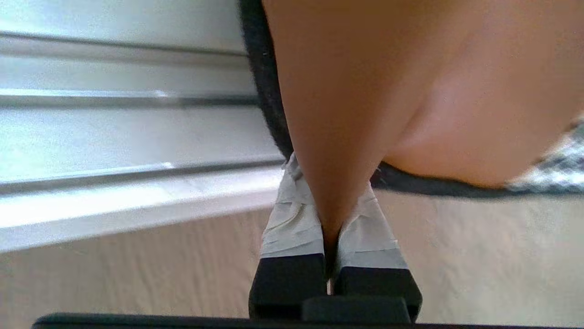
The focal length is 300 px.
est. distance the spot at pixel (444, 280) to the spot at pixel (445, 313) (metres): 0.051
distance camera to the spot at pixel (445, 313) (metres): 0.407
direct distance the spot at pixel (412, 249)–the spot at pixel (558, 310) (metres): 0.415
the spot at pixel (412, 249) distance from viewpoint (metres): 0.366
